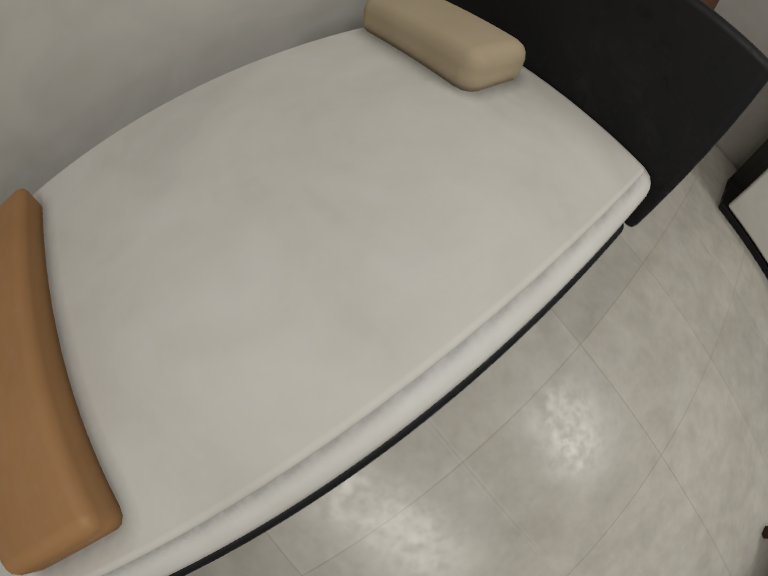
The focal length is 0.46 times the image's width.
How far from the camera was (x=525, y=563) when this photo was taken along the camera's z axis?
0.821 metres

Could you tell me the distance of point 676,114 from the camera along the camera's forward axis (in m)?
0.638

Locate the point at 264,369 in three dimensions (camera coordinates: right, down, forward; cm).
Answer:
(-17.2, 11.8, 48.3)

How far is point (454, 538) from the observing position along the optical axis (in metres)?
0.858

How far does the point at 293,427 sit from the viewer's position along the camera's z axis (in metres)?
0.453

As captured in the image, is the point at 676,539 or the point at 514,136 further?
the point at 676,539

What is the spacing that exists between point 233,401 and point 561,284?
2.042 ft

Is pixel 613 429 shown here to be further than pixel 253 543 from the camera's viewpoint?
Yes

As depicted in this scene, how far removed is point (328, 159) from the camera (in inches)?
25.68

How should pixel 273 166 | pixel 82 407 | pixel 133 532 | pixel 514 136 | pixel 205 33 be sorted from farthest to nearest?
pixel 205 33, pixel 514 136, pixel 273 166, pixel 82 407, pixel 133 532

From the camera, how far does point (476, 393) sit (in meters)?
1.051

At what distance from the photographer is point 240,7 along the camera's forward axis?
79.4cm

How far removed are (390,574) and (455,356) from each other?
2.552 feet

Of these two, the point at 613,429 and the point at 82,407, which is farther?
the point at 613,429

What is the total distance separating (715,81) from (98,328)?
56.43 inches

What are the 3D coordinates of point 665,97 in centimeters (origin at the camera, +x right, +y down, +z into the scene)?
(75.2, -50.9, 63.8)

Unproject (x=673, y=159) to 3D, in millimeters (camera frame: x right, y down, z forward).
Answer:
(819, -363, 721)

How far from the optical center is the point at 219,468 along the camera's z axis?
41.7 cm

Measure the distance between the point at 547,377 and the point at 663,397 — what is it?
589 millimetres

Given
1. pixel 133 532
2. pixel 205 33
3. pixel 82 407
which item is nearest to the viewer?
pixel 133 532

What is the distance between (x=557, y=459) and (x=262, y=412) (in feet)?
3.206

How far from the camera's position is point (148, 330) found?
0.487 metres

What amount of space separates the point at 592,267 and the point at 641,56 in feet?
2.832
